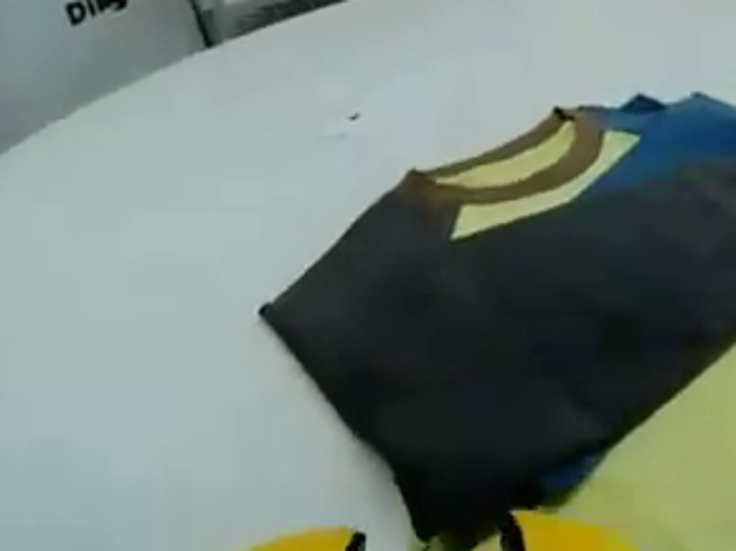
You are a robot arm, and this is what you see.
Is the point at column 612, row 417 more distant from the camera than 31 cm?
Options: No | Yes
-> No
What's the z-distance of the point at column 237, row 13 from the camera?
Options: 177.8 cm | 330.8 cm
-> 177.8 cm
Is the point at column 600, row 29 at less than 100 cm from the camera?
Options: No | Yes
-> Yes
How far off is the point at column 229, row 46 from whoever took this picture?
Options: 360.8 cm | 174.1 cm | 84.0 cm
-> 84.0 cm
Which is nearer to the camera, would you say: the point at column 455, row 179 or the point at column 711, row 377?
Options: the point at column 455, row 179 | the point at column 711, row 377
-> the point at column 711, row 377
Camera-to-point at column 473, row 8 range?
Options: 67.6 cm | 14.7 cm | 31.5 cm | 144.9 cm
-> 67.6 cm
